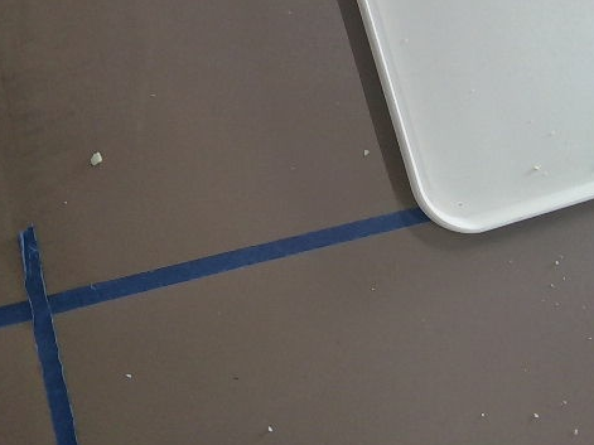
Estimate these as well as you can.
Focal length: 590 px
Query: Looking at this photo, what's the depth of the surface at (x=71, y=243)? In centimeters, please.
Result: ~29.6 cm
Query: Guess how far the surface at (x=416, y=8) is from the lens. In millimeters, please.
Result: ~352 mm
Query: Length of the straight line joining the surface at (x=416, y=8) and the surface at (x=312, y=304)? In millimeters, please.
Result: ~189 mm
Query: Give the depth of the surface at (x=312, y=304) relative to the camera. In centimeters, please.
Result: ~32.0 cm
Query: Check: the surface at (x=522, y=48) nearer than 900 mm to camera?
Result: Yes
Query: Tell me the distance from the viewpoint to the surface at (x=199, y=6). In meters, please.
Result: ~0.324 m
